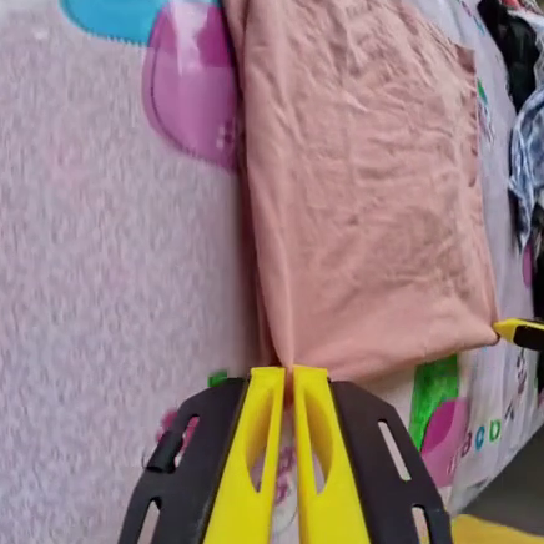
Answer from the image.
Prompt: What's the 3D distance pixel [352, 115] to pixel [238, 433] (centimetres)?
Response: ~25.7 cm

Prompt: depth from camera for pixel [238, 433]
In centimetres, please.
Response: Around 8.5 cm.

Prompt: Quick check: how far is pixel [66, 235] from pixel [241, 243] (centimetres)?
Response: Straight line: 9.4 cm.

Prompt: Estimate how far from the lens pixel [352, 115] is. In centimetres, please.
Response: Maybe 26.7 cm.

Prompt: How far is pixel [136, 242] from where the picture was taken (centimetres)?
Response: About 16.8 cm.

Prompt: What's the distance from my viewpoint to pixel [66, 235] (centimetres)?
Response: That's 14.9 cm.

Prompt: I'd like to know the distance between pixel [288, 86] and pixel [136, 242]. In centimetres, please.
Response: Estimated: 14.5 cm.

